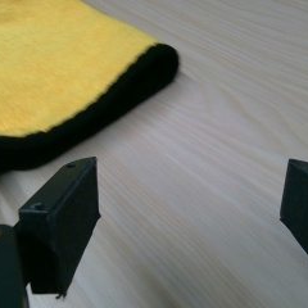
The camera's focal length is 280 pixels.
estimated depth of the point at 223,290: 0.123 m.
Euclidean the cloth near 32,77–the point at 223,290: 0.199 m.
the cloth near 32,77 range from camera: 0.219 m.
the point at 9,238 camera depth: 0.064 m.
